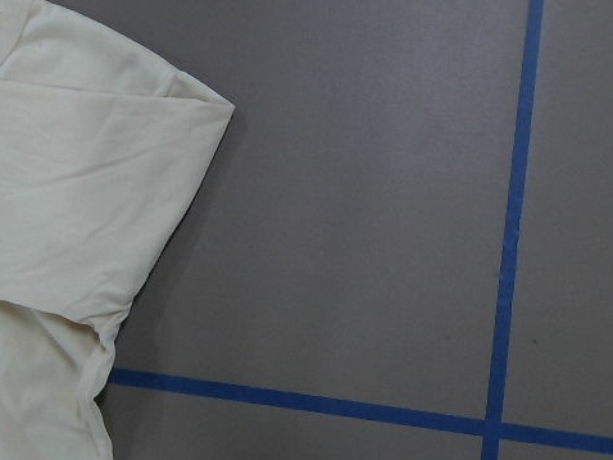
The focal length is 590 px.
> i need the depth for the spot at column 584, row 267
about 0.382 metres
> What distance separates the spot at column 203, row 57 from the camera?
about 0.402 metres
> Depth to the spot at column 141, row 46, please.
about 0.400 metres
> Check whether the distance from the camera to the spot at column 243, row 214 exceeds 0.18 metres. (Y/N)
Y
